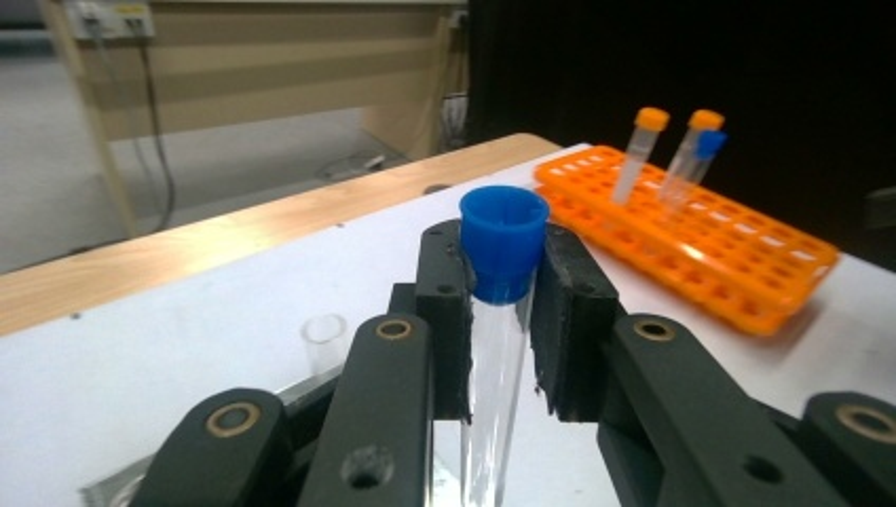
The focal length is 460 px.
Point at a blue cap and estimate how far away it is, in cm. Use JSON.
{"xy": [501, 210], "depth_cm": 10.4}
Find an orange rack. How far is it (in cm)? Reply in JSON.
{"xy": [749, 267], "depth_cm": 34.3}
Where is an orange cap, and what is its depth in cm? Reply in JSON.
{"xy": [651, 121], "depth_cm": 35.5}
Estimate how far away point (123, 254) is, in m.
0.38
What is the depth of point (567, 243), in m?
0.10
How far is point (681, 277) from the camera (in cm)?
37.1
